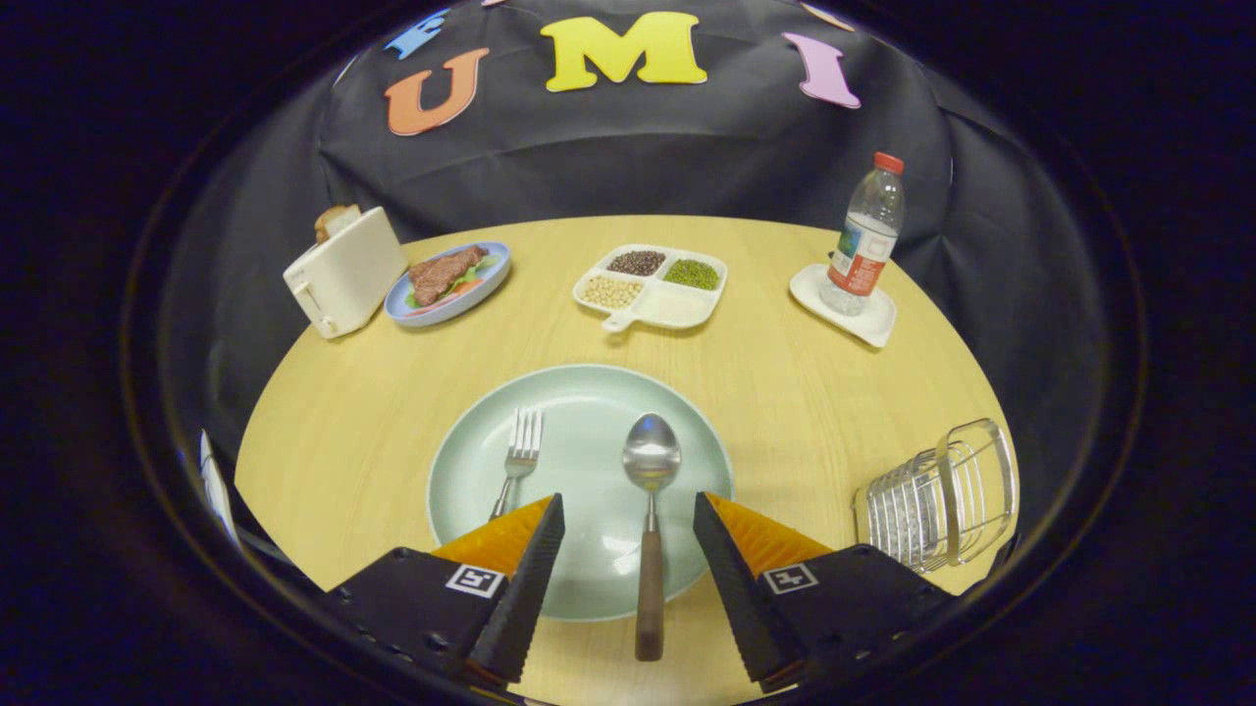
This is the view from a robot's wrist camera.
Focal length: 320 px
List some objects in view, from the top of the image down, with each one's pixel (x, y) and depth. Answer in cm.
1. clear plastic bottle: [867, 238]; 24.2 cm
2. cooked steak: [430, 279]; 35.5 cm
3. blue oval plate: [475, 286]; 33.4 cm
4. white divided tray: [659, 303]; 32.7 cm
5. light green plate: [590, 410]; 23.5 cm
6. silver fork: [523, 451]; 20.8 cm
7. spoon with brown handle: [651, 454]; 19.8 cm

